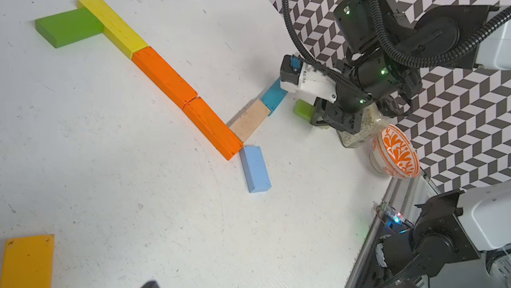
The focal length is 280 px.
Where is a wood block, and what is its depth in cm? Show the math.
Location: (197, 110)
Opposite edges: (189, 102), (236, 153)
Size in pixels = sqrt((236 - 189)^2 + (153 - 102)^2) = 69 px
True size: about 8.9 cm
Distance = focal length * true size / size in pixels = 280 * 8.9 / 69 = 36.1 cm
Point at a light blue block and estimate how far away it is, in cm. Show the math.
Location: (255, 169)
Opposite edges: (249, 146), (261, 191)
Size in pixels = sqrt((261 - 249)^2 + (191 - 146)^2) = 47 px
True size: about 6.2 cm
Distance = focal length * true size / size in pixels = 280 * 6.2 / 47 = 36.9 cm
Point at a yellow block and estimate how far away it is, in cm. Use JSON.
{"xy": [26, 275], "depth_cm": 20.8}
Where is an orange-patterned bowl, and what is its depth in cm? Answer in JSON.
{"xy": [387, 155], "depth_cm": 51.4}
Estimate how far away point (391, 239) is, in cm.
41.4
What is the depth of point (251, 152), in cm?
39.5
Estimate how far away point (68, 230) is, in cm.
24.5
